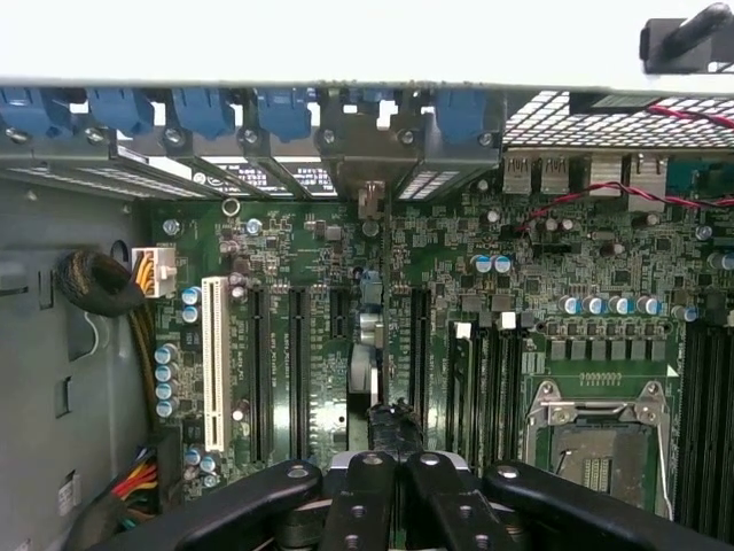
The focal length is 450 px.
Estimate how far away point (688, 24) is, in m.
0.07
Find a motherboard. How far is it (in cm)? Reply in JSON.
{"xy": [525, 333], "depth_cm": 21.7}
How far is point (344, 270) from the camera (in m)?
0.23
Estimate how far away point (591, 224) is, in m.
0.23
